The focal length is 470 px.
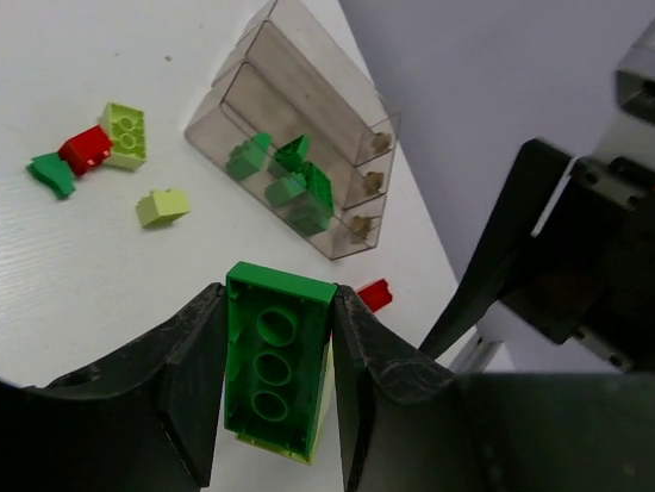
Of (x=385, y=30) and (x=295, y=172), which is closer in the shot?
(x=295, y=172)

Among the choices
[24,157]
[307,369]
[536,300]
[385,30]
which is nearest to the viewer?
[307,369]

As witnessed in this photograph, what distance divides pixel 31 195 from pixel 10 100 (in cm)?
7.6

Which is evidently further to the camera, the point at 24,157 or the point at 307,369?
the point at 24,157

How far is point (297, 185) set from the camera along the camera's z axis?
1.526 feet

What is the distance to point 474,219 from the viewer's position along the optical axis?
805 mm

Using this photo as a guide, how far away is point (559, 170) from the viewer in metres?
0.20

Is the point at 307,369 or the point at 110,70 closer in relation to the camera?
the point at 307,369

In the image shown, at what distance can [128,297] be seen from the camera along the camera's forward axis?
0.36 m

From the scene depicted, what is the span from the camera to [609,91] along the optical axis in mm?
653

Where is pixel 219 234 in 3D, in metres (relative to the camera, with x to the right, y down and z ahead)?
(-0.105, -0.012, 0.449)

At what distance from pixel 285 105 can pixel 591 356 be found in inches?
24.48

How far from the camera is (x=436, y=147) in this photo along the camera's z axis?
802mm

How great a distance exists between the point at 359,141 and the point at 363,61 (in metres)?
0.18

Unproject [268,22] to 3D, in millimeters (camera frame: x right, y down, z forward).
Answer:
(-74, -282, 580)

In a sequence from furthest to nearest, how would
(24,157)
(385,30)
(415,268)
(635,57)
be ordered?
(385,30), (415,268), (24,157), (635,57)

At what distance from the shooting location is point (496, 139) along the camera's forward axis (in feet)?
2.46

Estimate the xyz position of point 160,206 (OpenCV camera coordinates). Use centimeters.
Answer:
(-13.6, -3.2, 37.1)

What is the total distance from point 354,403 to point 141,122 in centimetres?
37.3

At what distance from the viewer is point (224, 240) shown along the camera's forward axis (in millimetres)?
450

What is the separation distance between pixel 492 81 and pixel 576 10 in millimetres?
135

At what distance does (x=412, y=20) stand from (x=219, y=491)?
2.366 ft

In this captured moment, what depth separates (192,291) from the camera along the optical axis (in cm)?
40.9
